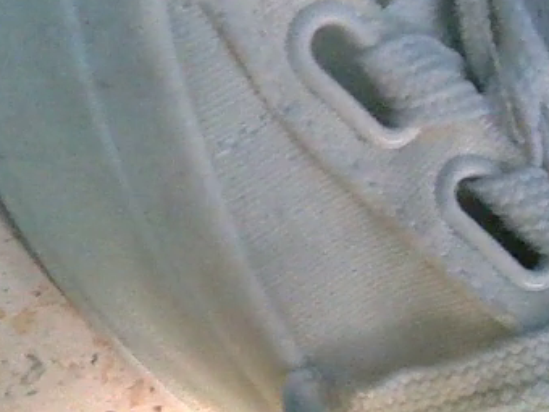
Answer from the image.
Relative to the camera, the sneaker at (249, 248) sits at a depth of 8.7 cm.
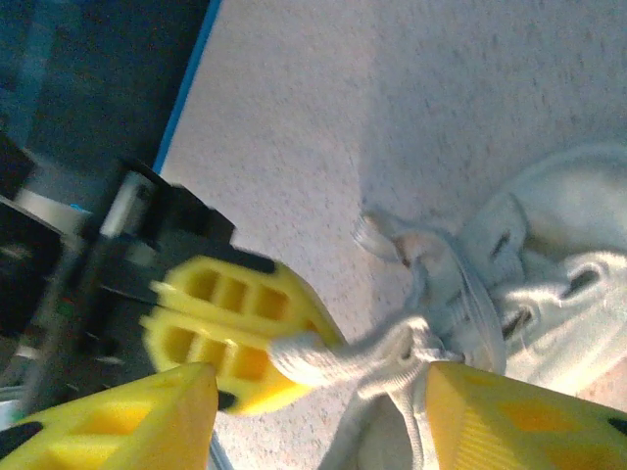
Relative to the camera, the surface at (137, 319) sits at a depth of 12.4 cm.
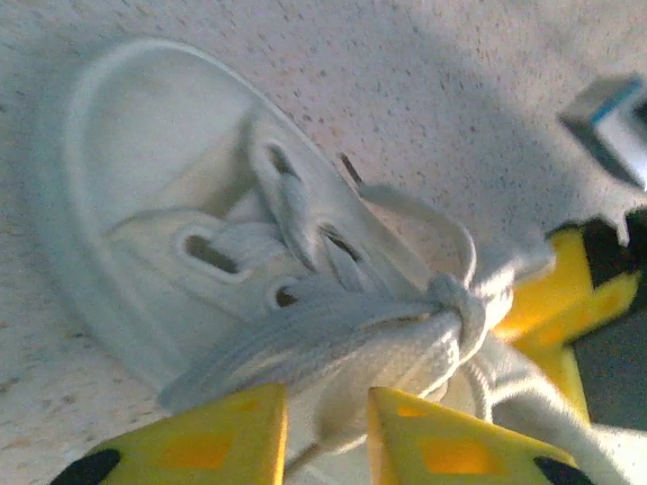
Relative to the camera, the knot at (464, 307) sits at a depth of 10.2 cm.
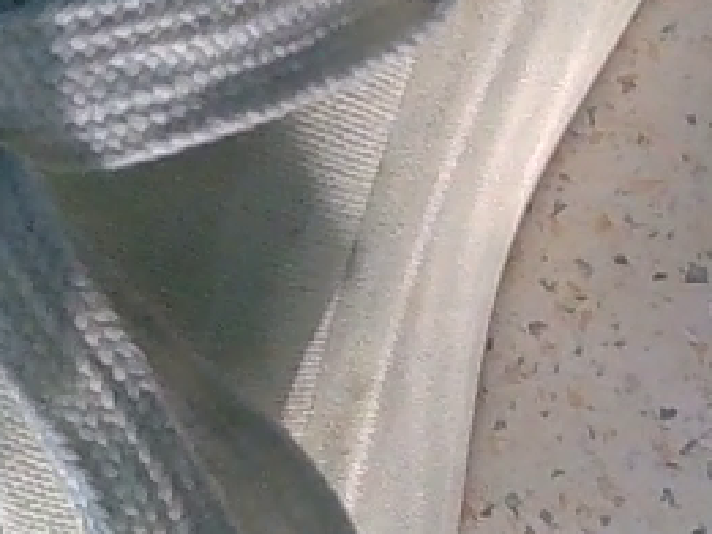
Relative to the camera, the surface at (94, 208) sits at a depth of 12.0 cm.
